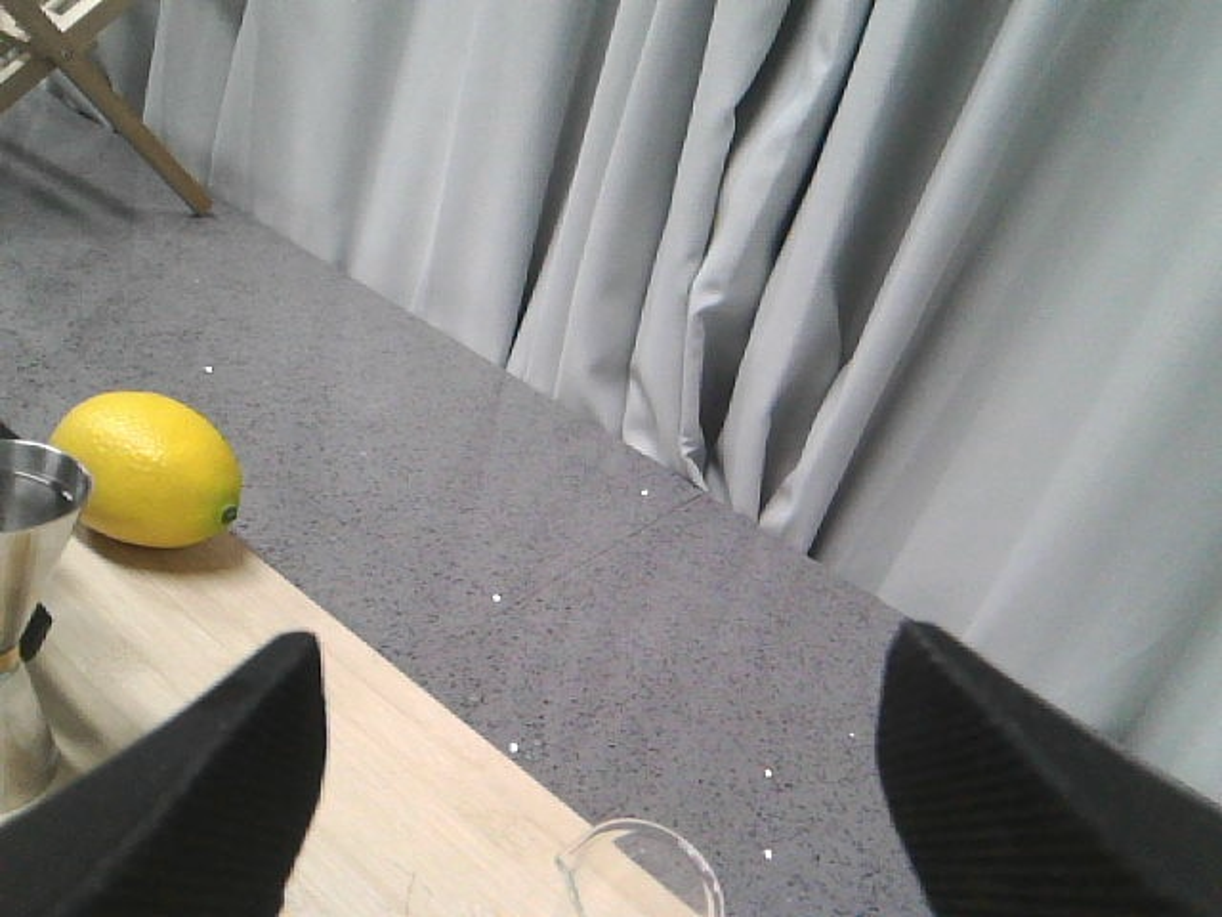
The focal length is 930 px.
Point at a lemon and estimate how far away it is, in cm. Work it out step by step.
Location: (163, 467)
Edges: (121, 392), (180, 545)
Span in pixels = √((180 - 121)² + (545 - 392)²) = 164 px
Physical span ≈ 7.4 cm
Depth = focal length × physical span / span in pixels = 930 × 7.4 / 164 = 42.0 cm
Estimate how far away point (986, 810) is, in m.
0.089
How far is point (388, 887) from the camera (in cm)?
32.2
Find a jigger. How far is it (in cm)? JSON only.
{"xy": [44, 482], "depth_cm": 28.1}
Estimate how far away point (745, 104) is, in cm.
60.4
